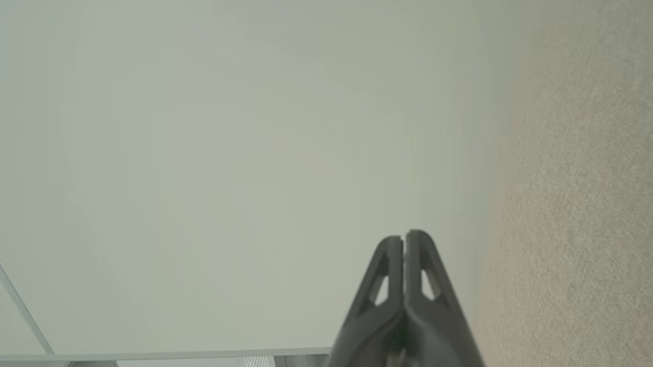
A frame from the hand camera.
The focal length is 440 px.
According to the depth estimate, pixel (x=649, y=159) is 17.2 centimeters from the camera.
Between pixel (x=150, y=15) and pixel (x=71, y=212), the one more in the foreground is pixel (x=150, y=15).
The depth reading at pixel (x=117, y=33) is 54.9 centimeters.
